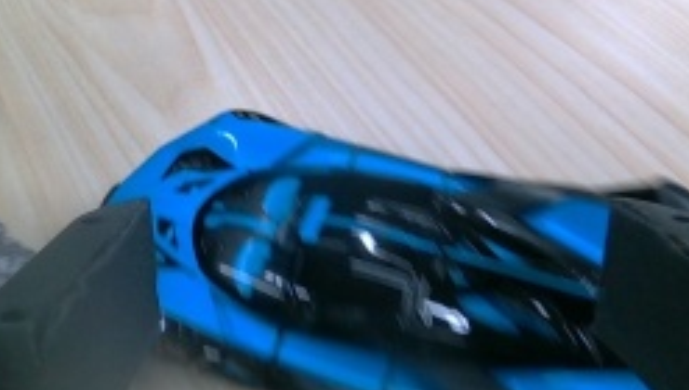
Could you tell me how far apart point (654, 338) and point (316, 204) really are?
3.1 in
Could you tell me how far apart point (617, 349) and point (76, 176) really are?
6.3 in
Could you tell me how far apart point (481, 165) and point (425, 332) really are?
2.9 in
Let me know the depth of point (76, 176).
7.4 in
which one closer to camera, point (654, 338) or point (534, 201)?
Point (654, 338)
